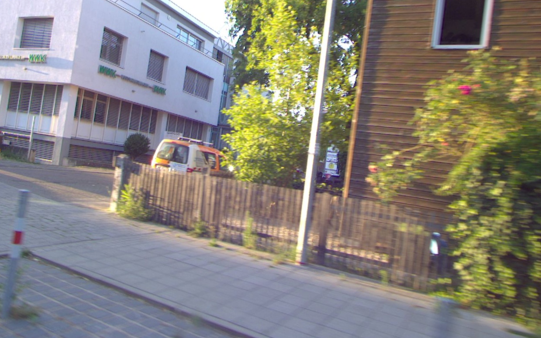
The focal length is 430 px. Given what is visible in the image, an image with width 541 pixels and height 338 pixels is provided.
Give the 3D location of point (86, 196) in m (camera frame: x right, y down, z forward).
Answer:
(-4.60, 0.68, 10.40)

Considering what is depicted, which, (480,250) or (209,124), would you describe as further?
(209,124)

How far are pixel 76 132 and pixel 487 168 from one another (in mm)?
21572

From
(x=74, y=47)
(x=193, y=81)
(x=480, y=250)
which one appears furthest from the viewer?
(x=193, y=81)

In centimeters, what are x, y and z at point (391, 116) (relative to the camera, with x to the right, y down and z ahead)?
(233, -99, 859)

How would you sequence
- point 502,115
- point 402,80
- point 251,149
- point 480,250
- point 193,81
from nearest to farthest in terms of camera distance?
point 480,250, point 502,115, point 402,80, point 251,149, point 193,81

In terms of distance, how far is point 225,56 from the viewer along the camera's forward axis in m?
37.1

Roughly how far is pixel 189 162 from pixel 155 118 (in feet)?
52.9

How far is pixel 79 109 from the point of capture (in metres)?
22.4

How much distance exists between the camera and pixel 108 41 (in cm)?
2310

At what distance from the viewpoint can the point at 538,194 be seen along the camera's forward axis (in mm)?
5345

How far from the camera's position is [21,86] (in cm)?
2323

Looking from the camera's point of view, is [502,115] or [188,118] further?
[188,118]

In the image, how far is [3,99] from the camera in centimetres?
2339

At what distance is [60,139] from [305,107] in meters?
15.2

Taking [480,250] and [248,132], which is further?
[248,132]

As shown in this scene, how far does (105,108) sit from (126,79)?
202 centimetres

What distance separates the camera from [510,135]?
5232 millimetres

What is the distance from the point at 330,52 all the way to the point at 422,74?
2.99 m

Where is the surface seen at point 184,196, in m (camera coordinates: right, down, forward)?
(-1.52, 0.47, 7.47)

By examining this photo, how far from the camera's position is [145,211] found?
780 cm

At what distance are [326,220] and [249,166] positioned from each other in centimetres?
561

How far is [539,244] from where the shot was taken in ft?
16.7
